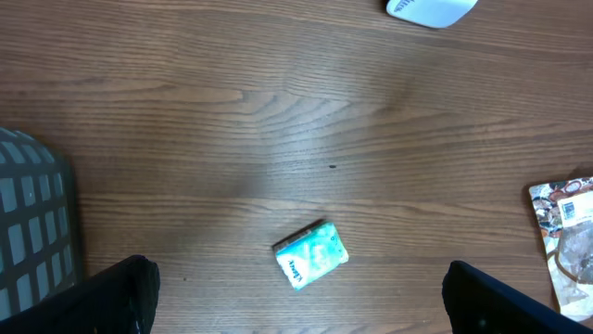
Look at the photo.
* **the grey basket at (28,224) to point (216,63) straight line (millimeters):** 226
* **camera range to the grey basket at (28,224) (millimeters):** 221
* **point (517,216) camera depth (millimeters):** 422
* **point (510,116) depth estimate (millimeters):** 411
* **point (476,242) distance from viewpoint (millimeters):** 413
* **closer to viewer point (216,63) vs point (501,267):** point (216,63)
